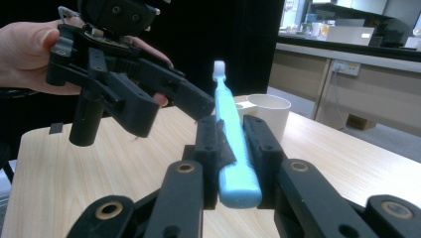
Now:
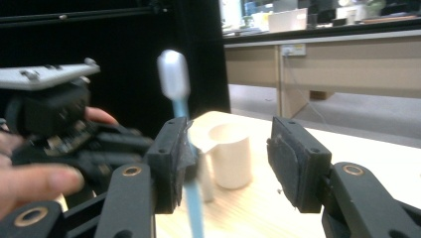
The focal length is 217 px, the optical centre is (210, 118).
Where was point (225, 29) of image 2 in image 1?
[281, 30]
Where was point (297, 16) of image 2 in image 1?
[361, 34]
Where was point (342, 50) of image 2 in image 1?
[400, 80]
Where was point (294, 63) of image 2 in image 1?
[342, 82]
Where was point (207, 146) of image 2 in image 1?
[245, 104]
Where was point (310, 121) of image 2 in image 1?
hidden
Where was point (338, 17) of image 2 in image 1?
[406, 45]
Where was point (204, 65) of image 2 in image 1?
[250, 58]
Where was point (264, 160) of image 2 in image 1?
[292, 145]
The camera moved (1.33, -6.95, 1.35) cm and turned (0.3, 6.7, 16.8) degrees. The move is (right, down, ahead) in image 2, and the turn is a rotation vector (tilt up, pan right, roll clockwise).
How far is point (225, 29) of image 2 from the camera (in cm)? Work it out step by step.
In image 1: (281, 30)
Lens distortion: small
Without the rotation = (281, 30) rotated by (-0.3, -6.7, -16.8) degrees = (227, 21)
Disparity in y = 21 - 29 = -8 px, too small to triangulate
Depth ≈ 171.0 cm
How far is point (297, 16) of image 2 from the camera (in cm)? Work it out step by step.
In image 1: (361, 34)
Lens distortion: small
Without the rotation = (361, 34) rotated by (-0.3, -6.7, -16.8) degrees = (298, 7)
Disparity in y = 7 - 16 = -9 px, too small to triangulate
Depth ≈ 140.4 cm
